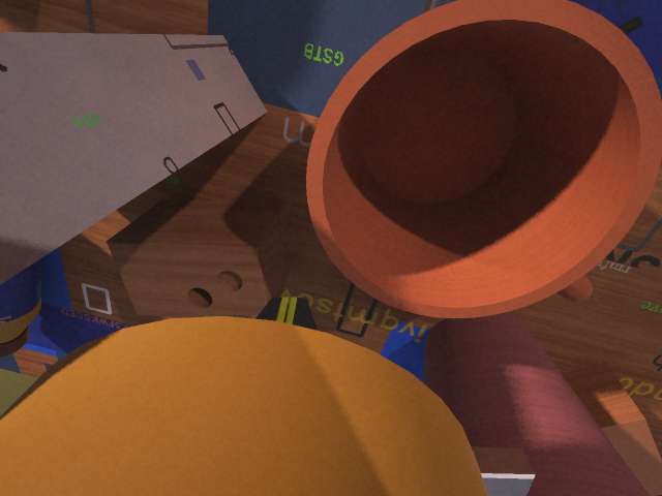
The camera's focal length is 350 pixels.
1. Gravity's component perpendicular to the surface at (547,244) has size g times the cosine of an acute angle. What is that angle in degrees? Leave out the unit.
89
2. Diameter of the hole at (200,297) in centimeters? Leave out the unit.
1.2
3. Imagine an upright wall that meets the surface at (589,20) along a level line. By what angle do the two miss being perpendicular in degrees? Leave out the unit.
0
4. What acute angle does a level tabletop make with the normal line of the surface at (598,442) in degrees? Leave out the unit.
8
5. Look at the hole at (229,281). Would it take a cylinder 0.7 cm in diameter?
Yep
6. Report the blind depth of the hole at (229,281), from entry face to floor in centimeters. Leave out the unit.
0.4
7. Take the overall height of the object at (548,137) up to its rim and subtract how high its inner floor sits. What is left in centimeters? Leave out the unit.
7.0
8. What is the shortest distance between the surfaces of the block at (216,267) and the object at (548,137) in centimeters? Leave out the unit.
3.7
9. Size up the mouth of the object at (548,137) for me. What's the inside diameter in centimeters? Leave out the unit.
8.1
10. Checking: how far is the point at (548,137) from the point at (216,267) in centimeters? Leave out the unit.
14.2
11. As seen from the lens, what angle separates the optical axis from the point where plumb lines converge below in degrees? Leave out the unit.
32
